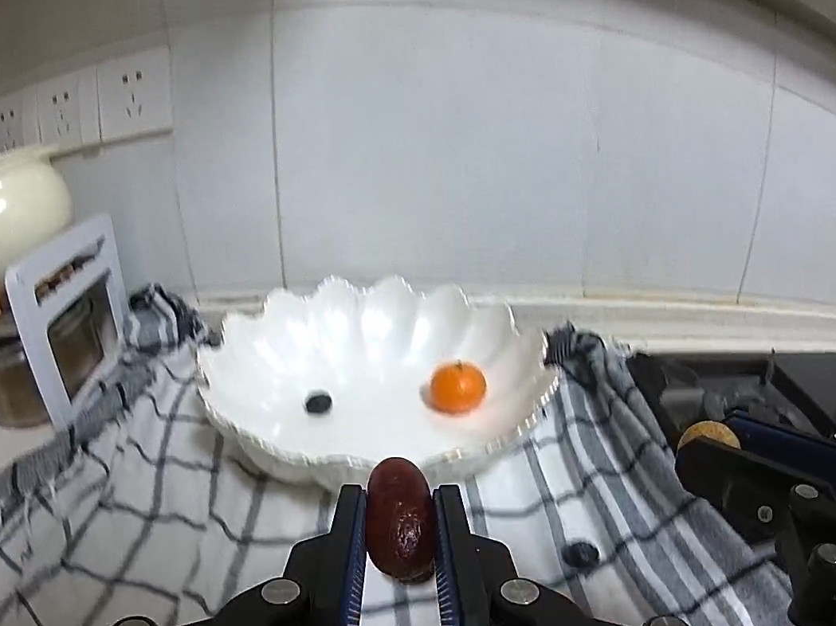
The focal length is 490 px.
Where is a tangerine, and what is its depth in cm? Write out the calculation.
Position in the image: (458, 387)
Edge pixels: (435, 410), (478, 367)
Size in pixels = sqrt((478 - 435)**2 + (410 - 367)**2) = 61 px
Actual size ~ 5.0 cm
Depth = focal length * actual size / size in pixels = 490 * 5.0 / 61 = 40.2 cm
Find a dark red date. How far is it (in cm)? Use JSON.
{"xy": [400, 522], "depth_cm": 11.2}
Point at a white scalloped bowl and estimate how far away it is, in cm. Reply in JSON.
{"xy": [245, 382], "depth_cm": 39.6}
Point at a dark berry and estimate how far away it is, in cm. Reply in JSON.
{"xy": [581, 553], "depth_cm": 27.3}
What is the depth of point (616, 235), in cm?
50.2
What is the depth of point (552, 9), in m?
0.368
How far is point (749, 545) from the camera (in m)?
0.235
